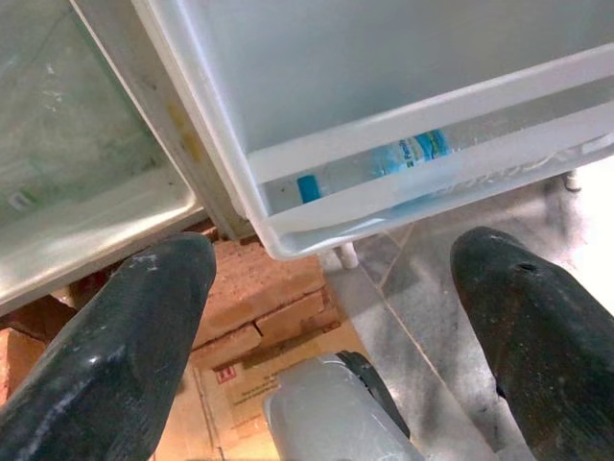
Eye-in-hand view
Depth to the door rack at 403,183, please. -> Approximately 30.7 centimeters
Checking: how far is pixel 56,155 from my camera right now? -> Approximately 43.6 centimeters
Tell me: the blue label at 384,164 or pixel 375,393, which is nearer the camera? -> Pixel 375,393
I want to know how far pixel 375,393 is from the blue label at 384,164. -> Approximately 16.6 centimeters
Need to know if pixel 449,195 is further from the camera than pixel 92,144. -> No
